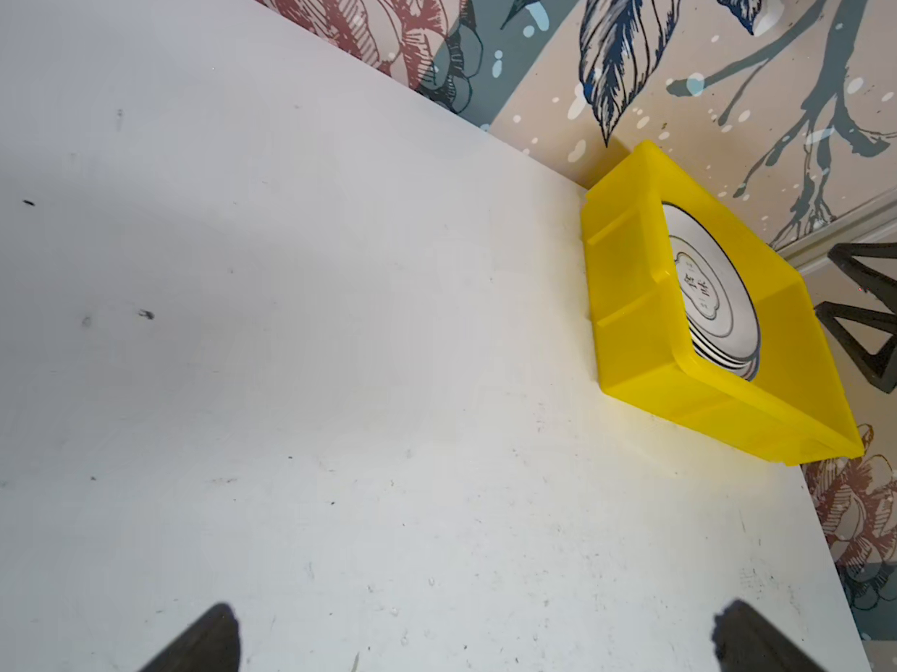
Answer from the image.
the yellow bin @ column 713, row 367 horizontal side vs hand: Right.
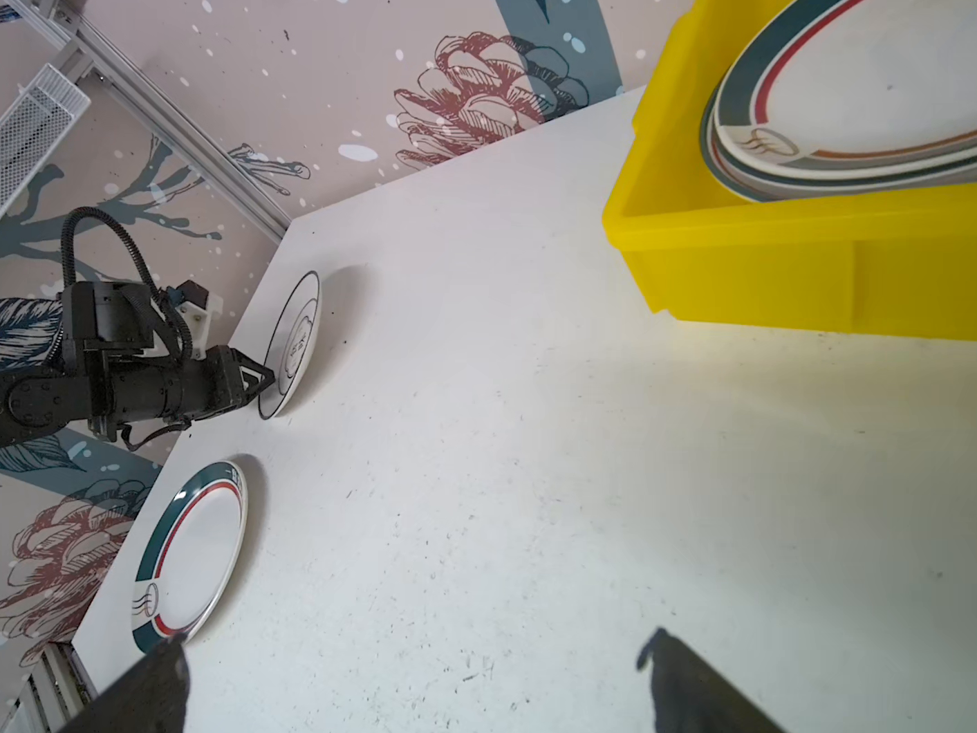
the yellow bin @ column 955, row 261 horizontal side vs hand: Right.
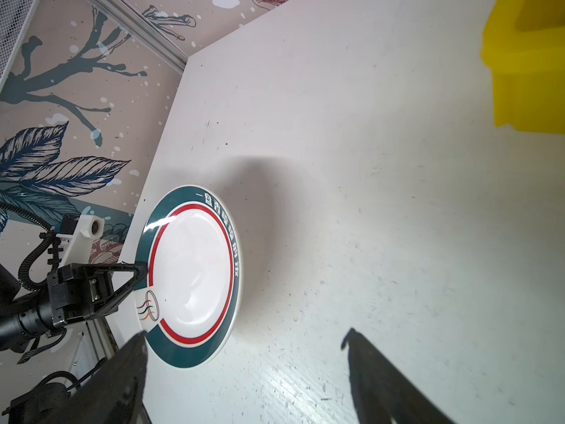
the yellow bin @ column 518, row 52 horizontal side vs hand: Right.
